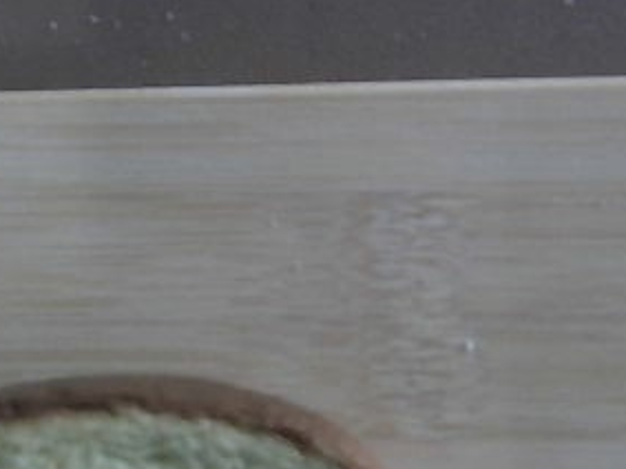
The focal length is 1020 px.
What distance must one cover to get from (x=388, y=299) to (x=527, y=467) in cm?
3.4

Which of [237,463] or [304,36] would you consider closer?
[237,463]

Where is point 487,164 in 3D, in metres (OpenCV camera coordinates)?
(0.027, -0.011, 0.158)

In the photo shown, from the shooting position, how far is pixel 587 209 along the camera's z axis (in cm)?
15.6

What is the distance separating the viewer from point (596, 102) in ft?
0.514

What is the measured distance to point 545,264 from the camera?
156 mm

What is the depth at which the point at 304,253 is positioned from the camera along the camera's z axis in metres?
0.159

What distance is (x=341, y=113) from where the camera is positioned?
6.29 inches

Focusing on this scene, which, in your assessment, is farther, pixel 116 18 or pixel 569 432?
pixel 116 18

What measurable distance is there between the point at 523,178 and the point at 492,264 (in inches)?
0.55

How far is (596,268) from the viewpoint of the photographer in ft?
0.511

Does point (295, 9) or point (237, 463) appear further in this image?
point (295, 9)

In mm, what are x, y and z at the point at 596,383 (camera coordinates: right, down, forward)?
(43, 23, 155)

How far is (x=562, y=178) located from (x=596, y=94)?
0.014 m

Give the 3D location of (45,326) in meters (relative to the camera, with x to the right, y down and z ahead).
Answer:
(-0.042, 0.015, 0.162)

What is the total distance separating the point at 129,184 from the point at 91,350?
0.088ft

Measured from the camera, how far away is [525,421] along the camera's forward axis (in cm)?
15.6

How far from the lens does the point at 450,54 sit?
172mm

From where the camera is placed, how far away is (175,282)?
0.527 ft
